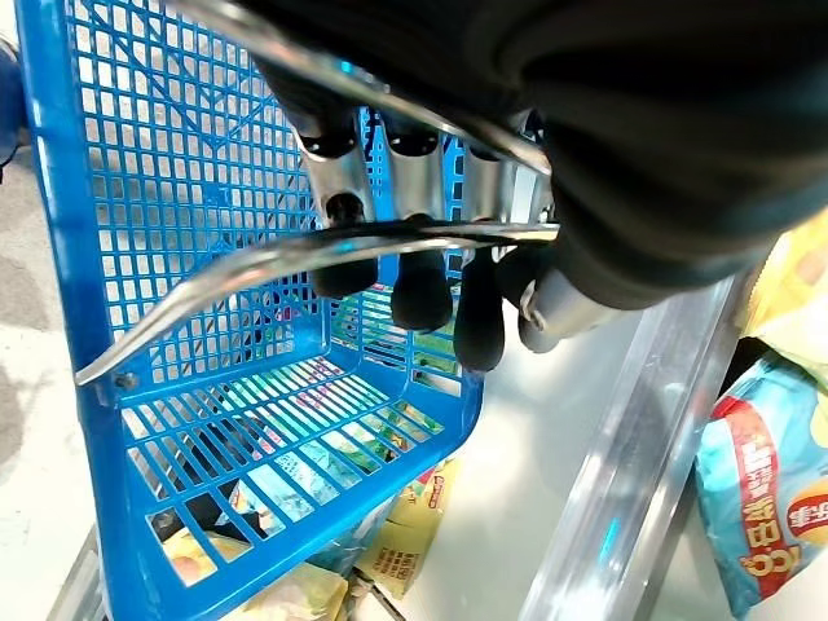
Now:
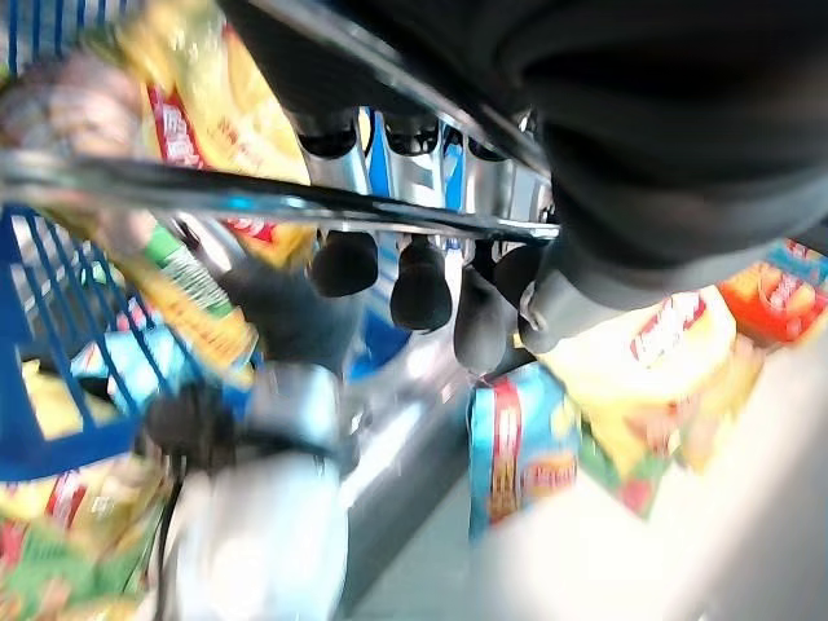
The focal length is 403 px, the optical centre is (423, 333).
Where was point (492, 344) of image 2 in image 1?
moved
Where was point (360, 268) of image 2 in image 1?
moved
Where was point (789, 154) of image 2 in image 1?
on the gripper
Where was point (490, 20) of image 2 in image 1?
on the gripper
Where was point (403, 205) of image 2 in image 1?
moved
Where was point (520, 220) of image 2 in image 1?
moved
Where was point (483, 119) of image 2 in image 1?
on the gripper
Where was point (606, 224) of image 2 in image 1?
on the gripper
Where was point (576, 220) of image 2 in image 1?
on the gripper
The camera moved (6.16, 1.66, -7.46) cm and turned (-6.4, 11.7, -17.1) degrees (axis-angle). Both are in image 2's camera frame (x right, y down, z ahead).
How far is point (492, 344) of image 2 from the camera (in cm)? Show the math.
Match in image 1: it moved, so can't triangulate
Depth ≈ 13.4 cm
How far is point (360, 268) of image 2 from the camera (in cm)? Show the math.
Match in image 1: it moved, so can't triangulate
Depth ≈ 12.5 cm
